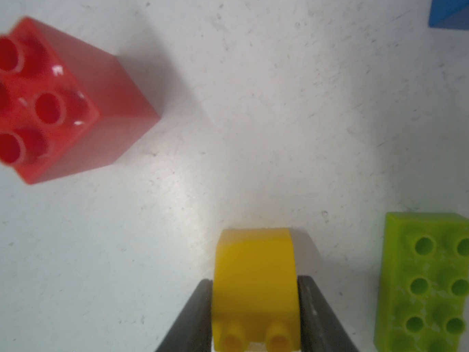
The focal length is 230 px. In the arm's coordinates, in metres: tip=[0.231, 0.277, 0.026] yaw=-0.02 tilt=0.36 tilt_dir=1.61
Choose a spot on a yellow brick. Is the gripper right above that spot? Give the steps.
Yellow brick: at (255, 310)
Spot straight below the gripper: (242, 284)
Error right in the image ≈ 0.004 m
Error up in the image ≈ 0.002 m
Image right, in the arm's axes = (cos(yaw), sin(yaw)) = (cos(-0.02), sin(-0.02)) = (1.000, -0.020)
Image up, in the arm's axes = (-sin(yaw), cos(yaw)) = (0.020, 1.000)
Move = error right × image right + error up × image up = 0.004 × (1.000, -0.020) + 0.002 × (0.020, 1.000) = (0.004, 0.002) m
Target = tip + move = (0.231, 0.277) + (0.004, 0.002) = (0.235, 0.279) m
Distance to move = √(0.004² + 0.002²) = 0.004 m
Lined up (within 0.02 m)? 0.004 < 0.02, so yes
